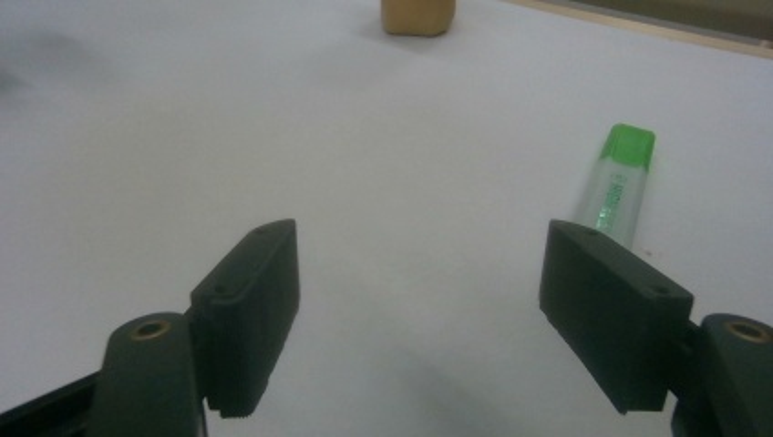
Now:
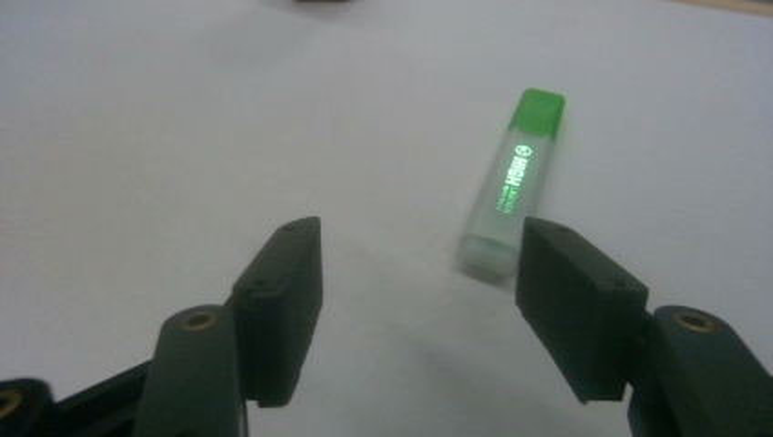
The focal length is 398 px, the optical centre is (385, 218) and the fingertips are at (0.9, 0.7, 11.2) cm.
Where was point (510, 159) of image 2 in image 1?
[606, 187]
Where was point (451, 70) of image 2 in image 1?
[539, 102]
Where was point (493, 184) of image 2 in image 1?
[589, 208]
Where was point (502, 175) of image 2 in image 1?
[598, 201]
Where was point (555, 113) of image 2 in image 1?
[646, 148]
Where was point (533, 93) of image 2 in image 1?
[623, 128]
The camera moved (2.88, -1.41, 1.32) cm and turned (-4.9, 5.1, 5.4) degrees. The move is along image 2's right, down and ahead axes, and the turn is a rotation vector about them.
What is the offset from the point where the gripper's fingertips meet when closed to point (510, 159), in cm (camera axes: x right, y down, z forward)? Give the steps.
In image 1: (606, 187)
Lens distortion: small
With the camera's turn undone = (606, 187) rotated by (4.9, -5.1, -5.4) degrees = (559, 136)
Shift in x = 559 - 510 = 49 px
Pixels from centre = 559 - 385 = 174 px
Depth = (focal length * move right - pixels from centre * move ahead) / shift = (398 * 2.88 - 174 * 1.32) / 49 = (1146.24 - 229.68) / 49 = 916.56 / 49 = 18.7 cm
Right of the camera = (x - centre x) * depth / focal length = (510 - 385) * 18.7 / 398 = 5.9 cm
Down from the camera = (y - centre y) * depth / focal length = (159 - 218) * 18.7 / 398 = -2.8 cm
From the fingertips = (right, down, depth) - fingertips = (5.9, -2.8, 18.7) - (0.9, 0.7, 11.2) = (5.0, -3.5, 7.5) cm
If I closed now, would that point be between the fingertips? no
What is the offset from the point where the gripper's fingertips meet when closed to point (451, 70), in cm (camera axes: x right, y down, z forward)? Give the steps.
In image 1: (539, 102)
Lens distortion: small
With the camera's turn undone = (539, 102) rotated by (4.9, -5.1, -5.4) degrees = (490, 56)
Shift in x = 490 - 451 = 39 px
Pixels from centre = 490 - 385 = 105 px
Depth = (focal length * move right - pixels from centre * move ahead) / shift = (398 * 2.88 - 105 * 1.32) / 39 = (1146.24 - 138.6) / 39 = 1007.64 / 39 = 25.8 cm
Right of the camera = (x - centre x) * depth / focal length = (451 - 385) * 25.8 / 398 = 4.3 cm
Down from the camera = (y - centre y) * depth / focal length = (70 - 218) * 25.8 / 398 = -9.6 cm
From the fingertips = (right, down, depth) - fingertips = (4.3, -9.6, 25.8) - (0.9, 0.7, 11.2) = (3.4, -10.3, 14.6) cm
If I closed now, would that point be between the fingertips? no
